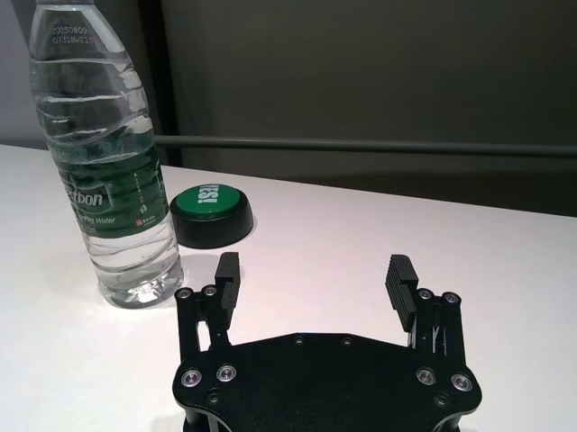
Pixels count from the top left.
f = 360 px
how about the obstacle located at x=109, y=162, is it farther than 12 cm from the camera yes
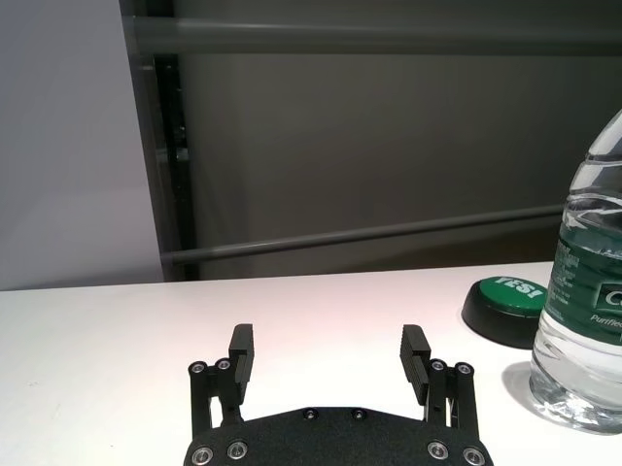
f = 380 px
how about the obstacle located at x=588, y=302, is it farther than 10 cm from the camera yes
